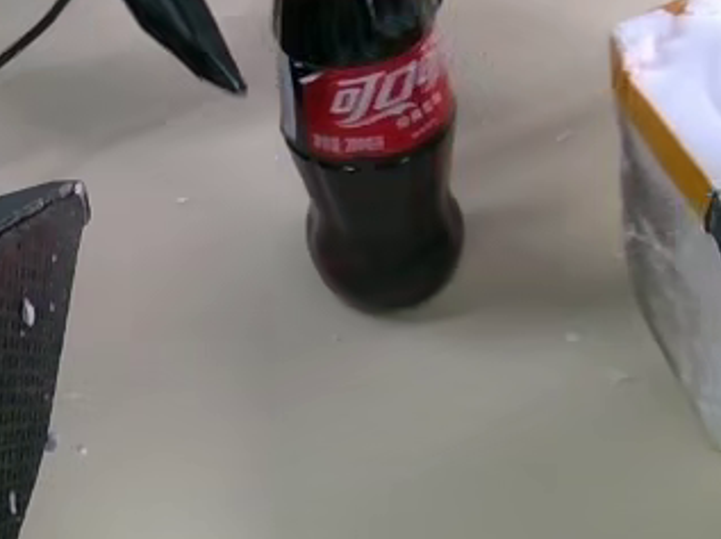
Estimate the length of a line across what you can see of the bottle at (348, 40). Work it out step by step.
Physical span ≈ 4.4 cm
Endpoints: (281, 46), (435, 34)
Apparent span = sqrt((435 - 281)^2 + (46 - 34)^2) = 154 px
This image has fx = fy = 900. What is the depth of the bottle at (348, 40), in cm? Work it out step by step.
Depth = focal length * physical span / apparent span = 900 * 4.4 / 154 = 25.7 cm
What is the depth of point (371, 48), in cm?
24.6
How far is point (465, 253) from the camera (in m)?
0.327
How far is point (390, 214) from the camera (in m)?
0.279
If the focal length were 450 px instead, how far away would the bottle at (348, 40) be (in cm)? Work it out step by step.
Depth = focal length * physical span / apparent span = 450 * 4.4 / 154 = 12.9 cm
